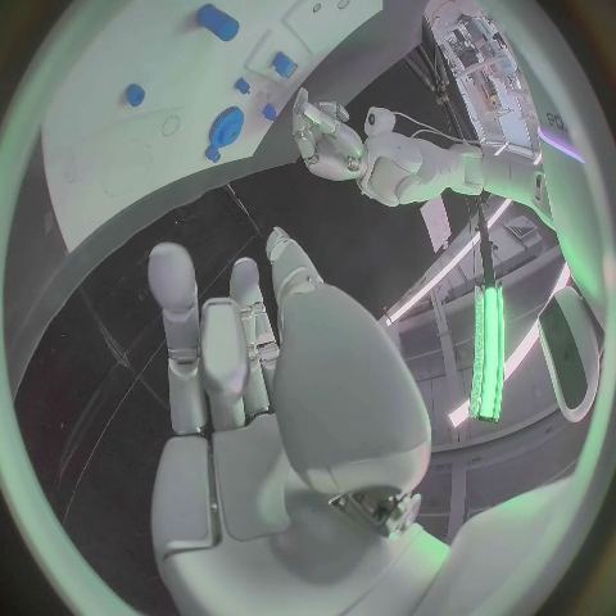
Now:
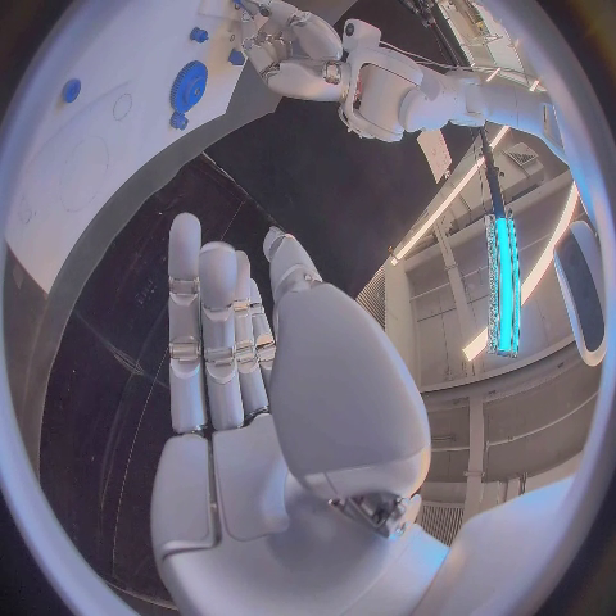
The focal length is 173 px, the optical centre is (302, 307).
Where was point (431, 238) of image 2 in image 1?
[427, 303]
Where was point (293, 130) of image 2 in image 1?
[308, 181]
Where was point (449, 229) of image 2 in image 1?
[445, 297]
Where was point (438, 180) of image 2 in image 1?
[436, 249]
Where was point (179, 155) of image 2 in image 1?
[207, 181]
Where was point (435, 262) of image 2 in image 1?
[429, 328]
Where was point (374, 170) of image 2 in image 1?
[377, 232]
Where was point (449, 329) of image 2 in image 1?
[437, 394]
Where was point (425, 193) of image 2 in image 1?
[424, 259]
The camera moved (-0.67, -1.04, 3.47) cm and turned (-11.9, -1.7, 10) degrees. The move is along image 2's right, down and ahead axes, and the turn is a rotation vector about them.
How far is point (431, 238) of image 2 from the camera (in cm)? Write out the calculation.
Same point in image 1: (427, 303)
Lens distortion: too large to triangulate
Depth by eye ≈ 261.6 cm
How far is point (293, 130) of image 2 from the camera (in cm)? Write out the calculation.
Same point in image 1: (308, 181)
Lens distortion: too large to triangulate
Depth by eye ≈ 72.3 cm
